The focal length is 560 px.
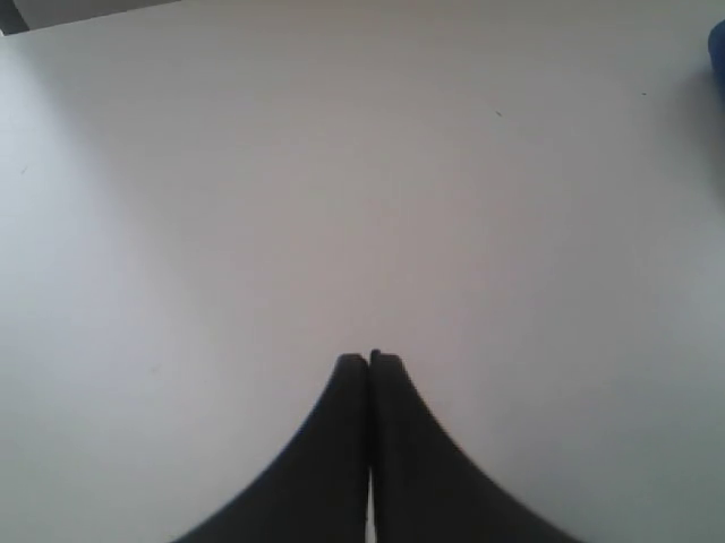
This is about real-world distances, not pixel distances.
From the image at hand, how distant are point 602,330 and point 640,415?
0.144 feet

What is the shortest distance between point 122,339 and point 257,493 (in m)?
0.263

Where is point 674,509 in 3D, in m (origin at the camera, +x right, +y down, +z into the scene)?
(0.113, 0.095, 0.202)

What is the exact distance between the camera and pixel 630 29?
0.457m

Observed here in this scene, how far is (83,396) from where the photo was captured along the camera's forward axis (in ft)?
0.924

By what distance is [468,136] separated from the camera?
15.34 inches

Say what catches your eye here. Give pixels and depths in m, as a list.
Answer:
- white table (340, 170): 0.384 m
- blue towel (716, 51): 0.376 m

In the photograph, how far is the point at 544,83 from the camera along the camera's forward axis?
42.2 centimetres

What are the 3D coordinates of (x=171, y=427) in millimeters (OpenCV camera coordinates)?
(-88, 84, 261)

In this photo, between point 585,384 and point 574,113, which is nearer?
point 585,384

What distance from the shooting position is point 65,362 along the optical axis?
0.982ft

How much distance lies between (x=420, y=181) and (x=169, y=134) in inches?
8.55

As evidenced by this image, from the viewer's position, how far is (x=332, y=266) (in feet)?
1.049

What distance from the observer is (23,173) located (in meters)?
0.438

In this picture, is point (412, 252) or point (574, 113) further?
point (574, 113)

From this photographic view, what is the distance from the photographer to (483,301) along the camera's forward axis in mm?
285

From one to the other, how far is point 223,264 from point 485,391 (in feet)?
0.563
